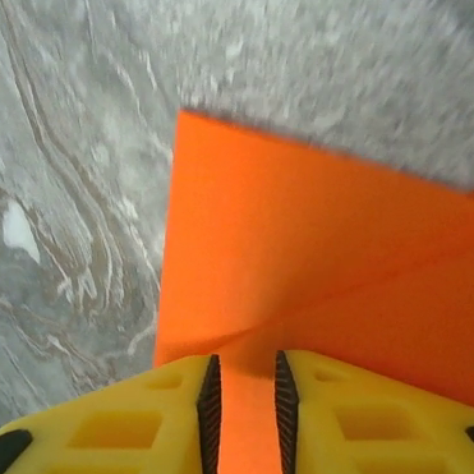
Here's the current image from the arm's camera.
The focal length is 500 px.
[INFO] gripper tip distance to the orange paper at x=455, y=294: 0.041m
